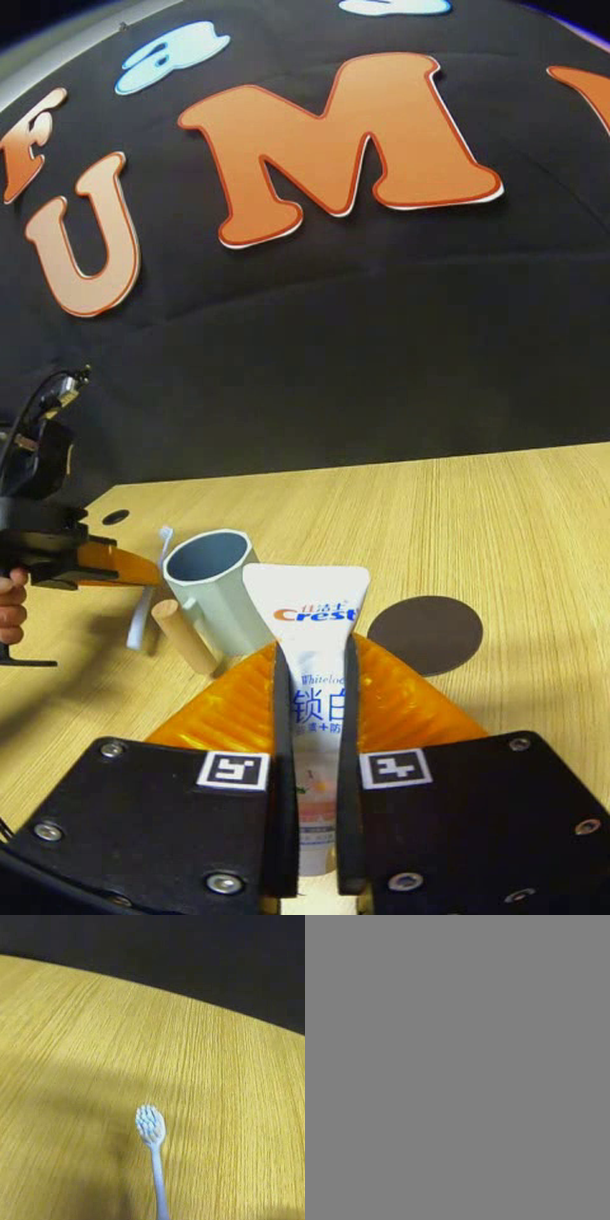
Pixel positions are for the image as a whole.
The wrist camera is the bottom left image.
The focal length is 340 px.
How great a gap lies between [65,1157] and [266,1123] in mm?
168

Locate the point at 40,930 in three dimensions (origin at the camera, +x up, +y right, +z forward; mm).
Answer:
(194, -138, 369)

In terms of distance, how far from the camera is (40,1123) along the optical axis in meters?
0.22

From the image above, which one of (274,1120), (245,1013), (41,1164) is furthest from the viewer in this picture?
(245,1013)

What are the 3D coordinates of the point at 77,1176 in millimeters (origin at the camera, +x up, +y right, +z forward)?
(-76, -47, 196)

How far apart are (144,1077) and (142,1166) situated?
0.09 meters

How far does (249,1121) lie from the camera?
0.878 feet

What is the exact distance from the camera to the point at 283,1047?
371 mm

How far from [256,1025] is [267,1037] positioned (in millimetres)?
27

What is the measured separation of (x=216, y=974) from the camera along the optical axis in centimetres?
37.5

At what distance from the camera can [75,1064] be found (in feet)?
0.90

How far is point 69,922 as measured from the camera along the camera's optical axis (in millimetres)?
355

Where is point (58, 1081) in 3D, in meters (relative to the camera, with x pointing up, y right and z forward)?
(-0.011, -0.073, 0.255)

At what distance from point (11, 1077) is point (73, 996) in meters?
0.15

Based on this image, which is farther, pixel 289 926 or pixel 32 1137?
pixel 289 926

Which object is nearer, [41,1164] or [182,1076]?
[41,1164]

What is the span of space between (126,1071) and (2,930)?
0.28 meters

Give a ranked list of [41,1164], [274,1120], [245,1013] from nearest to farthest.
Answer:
[41,1164] < [274,1120] < [245,1013]

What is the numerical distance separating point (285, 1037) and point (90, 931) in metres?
0.28

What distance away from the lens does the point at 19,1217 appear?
16.5 centimetres

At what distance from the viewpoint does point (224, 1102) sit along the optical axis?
279 mm

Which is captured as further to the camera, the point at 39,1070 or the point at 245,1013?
the point at 245,1013

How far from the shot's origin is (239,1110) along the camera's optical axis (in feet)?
0.90
